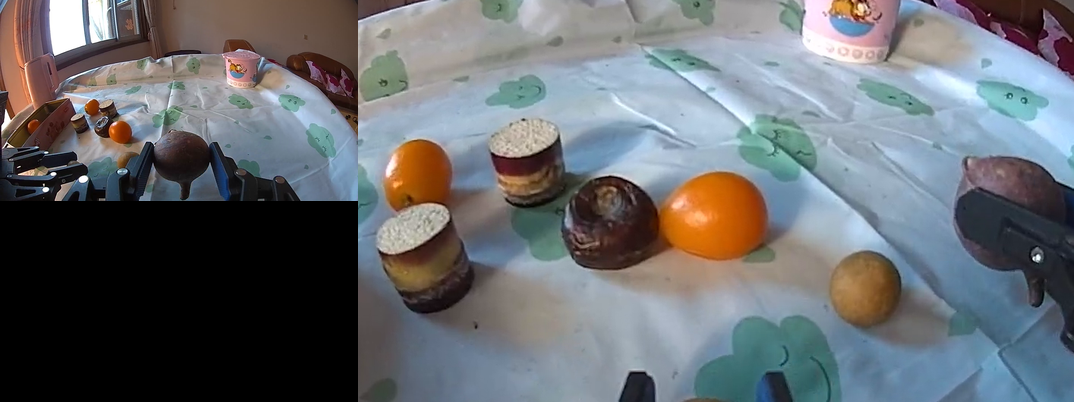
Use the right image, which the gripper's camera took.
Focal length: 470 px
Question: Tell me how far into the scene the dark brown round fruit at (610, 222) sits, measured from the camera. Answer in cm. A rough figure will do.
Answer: 16cm

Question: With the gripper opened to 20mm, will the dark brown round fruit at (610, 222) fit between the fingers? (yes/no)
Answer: no

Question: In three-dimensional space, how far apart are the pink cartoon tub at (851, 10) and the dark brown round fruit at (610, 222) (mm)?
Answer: 318mm

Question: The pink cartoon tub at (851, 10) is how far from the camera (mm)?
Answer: 343mm

